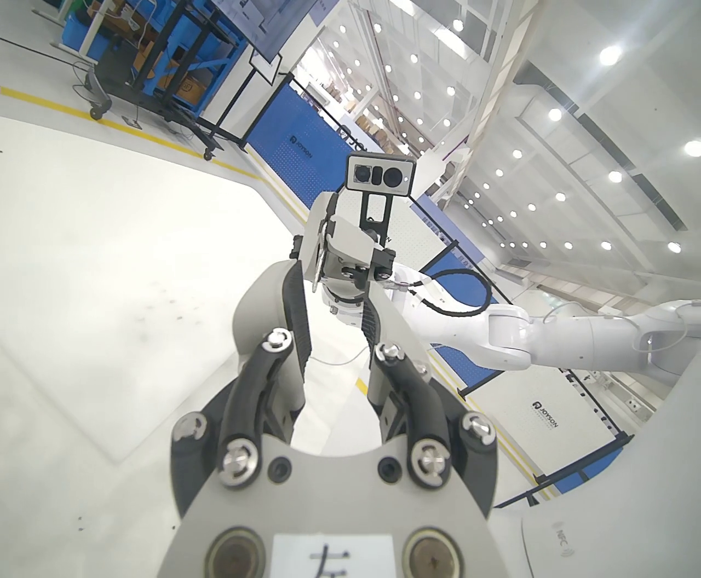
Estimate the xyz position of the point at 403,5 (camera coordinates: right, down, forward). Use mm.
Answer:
(1023, -4614, 3910)

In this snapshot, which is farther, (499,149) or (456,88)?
(499,149)

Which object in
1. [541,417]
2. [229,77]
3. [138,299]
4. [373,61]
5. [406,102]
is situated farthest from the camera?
[406,102]

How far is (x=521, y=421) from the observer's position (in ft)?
10.099

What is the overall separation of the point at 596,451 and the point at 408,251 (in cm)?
296.7

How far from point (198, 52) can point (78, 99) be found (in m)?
1.099

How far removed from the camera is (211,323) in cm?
34.4

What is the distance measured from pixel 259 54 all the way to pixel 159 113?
1.037m

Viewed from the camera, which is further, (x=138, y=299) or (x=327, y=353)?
(x=327, y=353)

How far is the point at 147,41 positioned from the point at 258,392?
3.338 m

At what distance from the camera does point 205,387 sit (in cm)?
28.3

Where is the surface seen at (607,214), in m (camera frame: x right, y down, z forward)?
(4.896, -1.373, 4.470)

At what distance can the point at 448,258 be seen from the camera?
295.7cm

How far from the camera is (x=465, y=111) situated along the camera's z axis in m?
5.093

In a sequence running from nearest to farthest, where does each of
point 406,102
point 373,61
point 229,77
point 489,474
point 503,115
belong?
point 489,474 → point 229,77 → point 503,115 → point 373,61 → point 406,102

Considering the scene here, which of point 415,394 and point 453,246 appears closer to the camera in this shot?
point 415,394

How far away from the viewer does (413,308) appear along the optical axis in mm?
357

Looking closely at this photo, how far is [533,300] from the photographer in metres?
5.919

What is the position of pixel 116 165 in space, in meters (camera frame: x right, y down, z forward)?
(-0.356, -0.197, 0.394)

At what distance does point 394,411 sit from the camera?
0.256 ft

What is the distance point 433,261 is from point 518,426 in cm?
230.7

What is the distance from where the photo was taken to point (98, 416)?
0.648ft

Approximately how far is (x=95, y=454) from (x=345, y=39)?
6909mm
